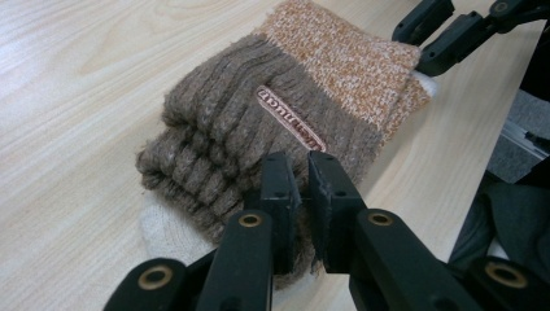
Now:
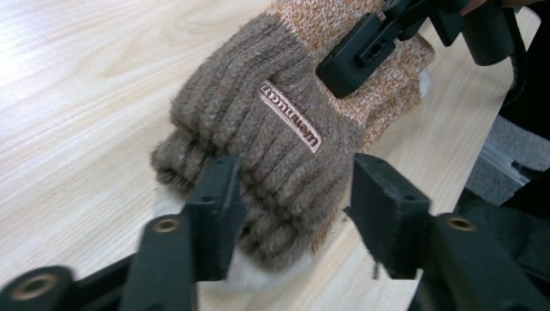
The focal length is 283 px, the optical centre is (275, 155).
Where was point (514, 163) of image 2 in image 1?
[528, 135]
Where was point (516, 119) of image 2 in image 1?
[531, 88]
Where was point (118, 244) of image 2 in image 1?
[102, 263]
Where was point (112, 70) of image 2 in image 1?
[87, 66]
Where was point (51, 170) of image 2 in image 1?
[24, 184]
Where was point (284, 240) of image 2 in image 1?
moved
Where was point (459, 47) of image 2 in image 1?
hidden
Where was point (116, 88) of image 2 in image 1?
[93, 87]
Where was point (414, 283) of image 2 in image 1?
hidden
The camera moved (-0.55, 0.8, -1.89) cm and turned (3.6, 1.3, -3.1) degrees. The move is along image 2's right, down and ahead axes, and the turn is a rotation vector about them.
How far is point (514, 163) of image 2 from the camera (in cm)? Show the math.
Same point in image 1: (528, 135)
Lens distortion: small
Without the rotation = (528, 135) rotated by (-3.6, -1.3, 3.1) degrees = (517, 166)
Disparity in x = 517 - 514 = 3 px, too small to triangulate
Estimated depth: about 127.2 cm
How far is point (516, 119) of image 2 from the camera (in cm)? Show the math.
Same point in image 1: (531, 88)
Lens distortion: small
Without the rotation = (531, 88) rotated by (-3.6, -1.3, 3.1) degrees = (519, 121)
Disparity in x = 519 - 516 = 3 px, too small to triangulate
Estimated depth: about 111.9 cm
